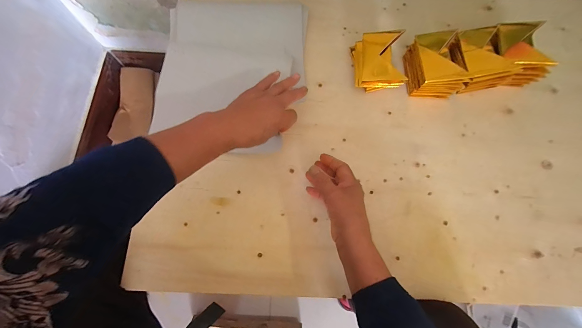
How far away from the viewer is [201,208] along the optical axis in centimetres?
41.0

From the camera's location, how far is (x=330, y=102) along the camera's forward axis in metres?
0.468

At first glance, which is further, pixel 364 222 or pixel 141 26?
pixel 141 26

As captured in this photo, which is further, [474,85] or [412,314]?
[474,85]

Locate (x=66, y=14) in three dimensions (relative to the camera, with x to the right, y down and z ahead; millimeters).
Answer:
(-624, -415, 686)

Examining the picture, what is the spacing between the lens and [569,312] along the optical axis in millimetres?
603

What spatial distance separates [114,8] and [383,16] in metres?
0.733

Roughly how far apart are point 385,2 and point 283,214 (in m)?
0.502

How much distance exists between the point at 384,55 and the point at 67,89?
849 mm

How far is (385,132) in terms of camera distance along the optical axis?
0.449 meters

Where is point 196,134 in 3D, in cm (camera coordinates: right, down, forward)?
(-11.1, -3.4, 28.9)

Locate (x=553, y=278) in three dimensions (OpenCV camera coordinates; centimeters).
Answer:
(41.3, 17.9, 38.8)

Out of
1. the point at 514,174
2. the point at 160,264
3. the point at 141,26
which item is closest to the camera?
the point at 160,264

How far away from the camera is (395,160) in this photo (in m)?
0.436

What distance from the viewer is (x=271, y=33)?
48.9 centimetres

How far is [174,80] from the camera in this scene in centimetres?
45.9

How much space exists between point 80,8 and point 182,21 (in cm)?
45.9

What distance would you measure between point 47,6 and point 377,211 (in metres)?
0.942

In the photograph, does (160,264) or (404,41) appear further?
(404,41)

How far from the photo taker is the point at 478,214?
1.349 feet

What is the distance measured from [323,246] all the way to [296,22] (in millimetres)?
437

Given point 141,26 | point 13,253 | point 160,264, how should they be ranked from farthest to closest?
point 141,26, point 160,264, point 13,253

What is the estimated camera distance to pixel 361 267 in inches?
11.69
